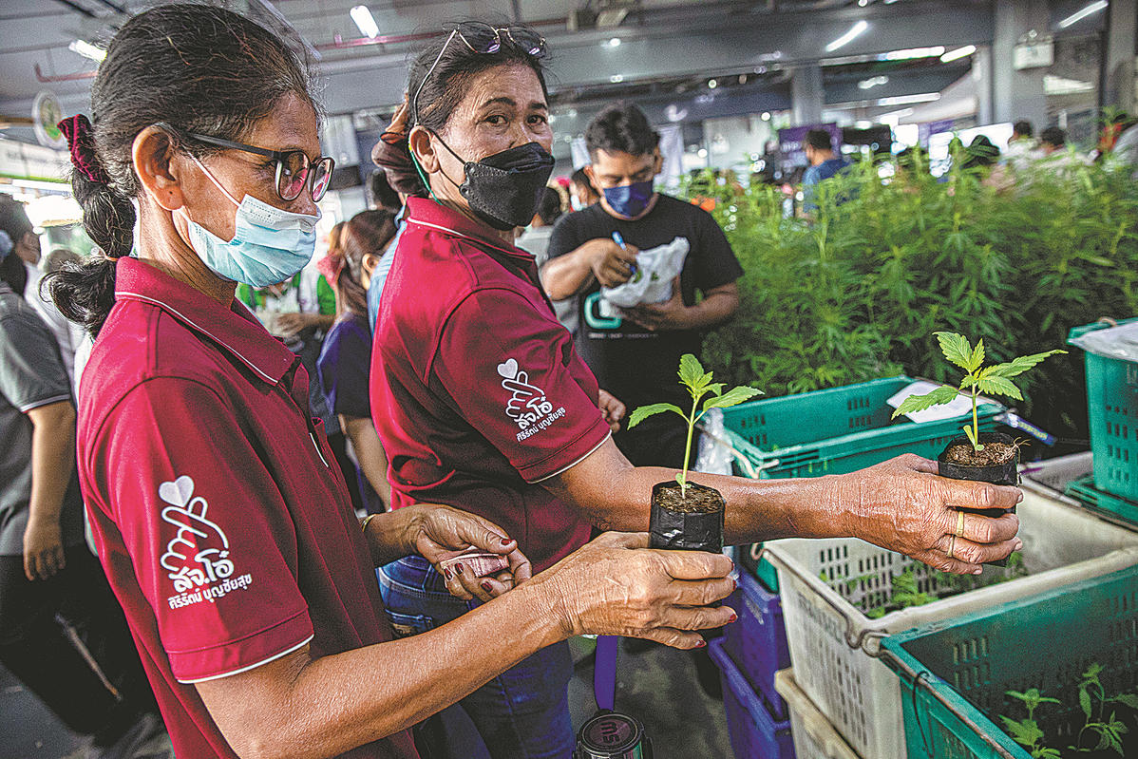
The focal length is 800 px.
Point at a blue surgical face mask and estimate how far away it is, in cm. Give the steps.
Position in the image: (256, 241)
Endpoints: (189, 234), (315, 248)
Apparent span = sqrt((315 - 189)^2 + (248 - 234)^2) = 127 px
Real span ≈ 9.8 cm
Distance from the camera = focal length * real span / apparent span = 800 * 9.8 / 127 = 61.7 cm
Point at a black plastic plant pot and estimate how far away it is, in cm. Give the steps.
Position in the image: (983, 473)
Endpoints: (967, 438), (1006, 565)
Apparent span = sqrt((1006 - 967)^2 + (565 - 438)^2) = 133 px
Real span ≈ 10.1 cm
Distance from the camera = focal length * real span / apparent span = 800 * 10.1 / 133 = 60.8 cm
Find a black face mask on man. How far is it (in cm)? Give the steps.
Position in the image: (505, 184)
Endpoints: (462, 196), (552, 170)
Apparent span = sqrt((552 - 462)^2 + (196 - 170)^2) = 94 px
Real span ≈ 10.1 cm
Distance from the camera = focal length * real span / apparent span = 800 * 10.1 / 94 = 86.0 cm
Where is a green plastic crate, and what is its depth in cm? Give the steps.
Position in the image: (829, 438)
Endpoints: (736, 465), (998, 404)
Apparent span = sqrt((998 - 736)^2 + (465 - 404)^2) = 269 px
Real span ≈ 43.7 cm
Distance from the camera = focal length * real span / apparent span = 800 * 43.7 / 269 = 130.0 cm
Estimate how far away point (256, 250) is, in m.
0.614
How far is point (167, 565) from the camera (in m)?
0.470
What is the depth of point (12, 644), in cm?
138.6
